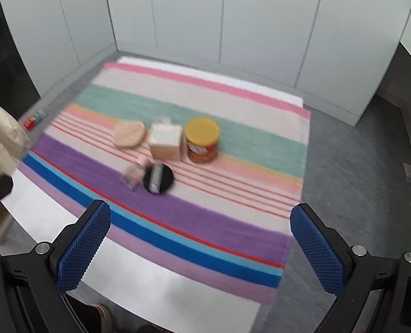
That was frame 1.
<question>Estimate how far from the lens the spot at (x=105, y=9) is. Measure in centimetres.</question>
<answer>113.2</answer>
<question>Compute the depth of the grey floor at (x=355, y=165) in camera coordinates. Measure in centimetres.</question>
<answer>93.1</answer>
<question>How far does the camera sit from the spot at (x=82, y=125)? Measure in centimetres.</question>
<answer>42.9</answer>
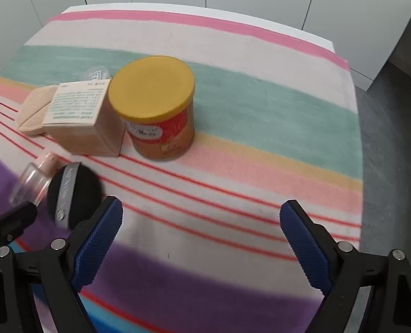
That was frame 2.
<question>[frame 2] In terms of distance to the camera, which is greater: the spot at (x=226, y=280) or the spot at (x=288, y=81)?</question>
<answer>spot at (x=288, y=81)</answer>
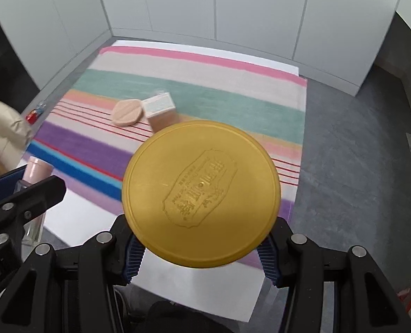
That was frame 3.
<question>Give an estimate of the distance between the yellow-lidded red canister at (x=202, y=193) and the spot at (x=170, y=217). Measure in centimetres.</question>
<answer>1.4</answer>
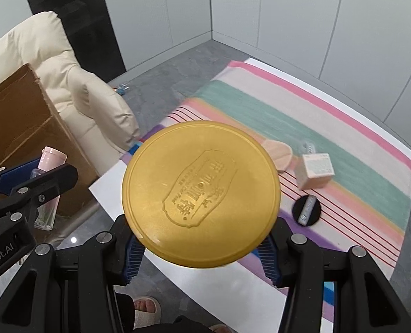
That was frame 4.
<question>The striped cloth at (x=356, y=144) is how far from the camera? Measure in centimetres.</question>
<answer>39.7</answer>
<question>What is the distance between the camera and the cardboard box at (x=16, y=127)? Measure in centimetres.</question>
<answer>41.6</answer>
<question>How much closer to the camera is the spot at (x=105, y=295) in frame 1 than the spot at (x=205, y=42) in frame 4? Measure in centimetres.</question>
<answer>121.9</answer>
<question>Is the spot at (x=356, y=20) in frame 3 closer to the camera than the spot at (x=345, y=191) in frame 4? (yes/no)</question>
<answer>no</answer>
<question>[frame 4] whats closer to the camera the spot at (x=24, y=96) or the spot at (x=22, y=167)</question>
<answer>spot at (x=22, y=167)</answer>
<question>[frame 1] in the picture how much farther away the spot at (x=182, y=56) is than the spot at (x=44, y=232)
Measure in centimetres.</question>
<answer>98.7</answer>
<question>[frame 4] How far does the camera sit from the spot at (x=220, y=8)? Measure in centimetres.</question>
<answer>121.9</answer>
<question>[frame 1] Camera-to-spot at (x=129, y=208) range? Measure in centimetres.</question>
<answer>33.6</answer>
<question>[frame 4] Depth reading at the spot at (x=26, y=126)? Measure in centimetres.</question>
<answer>44.1</answer>
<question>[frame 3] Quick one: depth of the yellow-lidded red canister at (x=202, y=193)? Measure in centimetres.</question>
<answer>7.4</answer>
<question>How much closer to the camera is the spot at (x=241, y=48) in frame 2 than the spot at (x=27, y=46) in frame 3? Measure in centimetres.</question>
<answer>55.6</answer>
